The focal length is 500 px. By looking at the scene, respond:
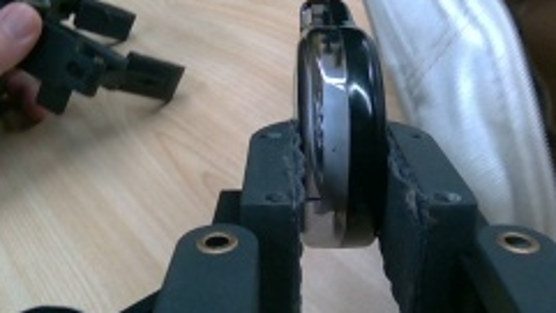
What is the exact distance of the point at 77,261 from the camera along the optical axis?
0.248 m

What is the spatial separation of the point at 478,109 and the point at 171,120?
219mm

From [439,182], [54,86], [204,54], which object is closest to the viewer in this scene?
[439,182]

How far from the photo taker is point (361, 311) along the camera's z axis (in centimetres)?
20.2

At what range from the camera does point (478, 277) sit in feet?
0.228

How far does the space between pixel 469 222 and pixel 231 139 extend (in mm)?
220

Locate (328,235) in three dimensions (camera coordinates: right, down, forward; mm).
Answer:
(10, 16, 99)

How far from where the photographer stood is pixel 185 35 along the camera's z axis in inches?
14.74

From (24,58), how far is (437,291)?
0.825 ft

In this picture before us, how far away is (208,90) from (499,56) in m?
0.225

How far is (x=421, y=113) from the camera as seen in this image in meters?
0.140

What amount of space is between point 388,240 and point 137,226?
7.34 inches

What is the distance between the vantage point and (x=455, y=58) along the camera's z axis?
0.426 feet

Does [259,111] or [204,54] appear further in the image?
[204,54]

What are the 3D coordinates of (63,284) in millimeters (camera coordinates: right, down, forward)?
(-100, 60, 241)

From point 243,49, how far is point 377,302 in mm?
206

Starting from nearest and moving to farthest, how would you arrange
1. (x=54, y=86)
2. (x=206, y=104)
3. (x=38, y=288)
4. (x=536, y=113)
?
(x=536, y=113)
(x=38, y=288)
(x=54, y=86)
(x=206, y=104)

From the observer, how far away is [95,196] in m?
0.276

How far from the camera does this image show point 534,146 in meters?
0.118

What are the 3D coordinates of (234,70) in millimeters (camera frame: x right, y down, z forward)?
(-29, -58, 331)

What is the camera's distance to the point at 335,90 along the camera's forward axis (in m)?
0.092

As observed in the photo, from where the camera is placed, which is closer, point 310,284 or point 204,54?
point 310,284

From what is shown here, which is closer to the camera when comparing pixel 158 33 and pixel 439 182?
pixel 439 182
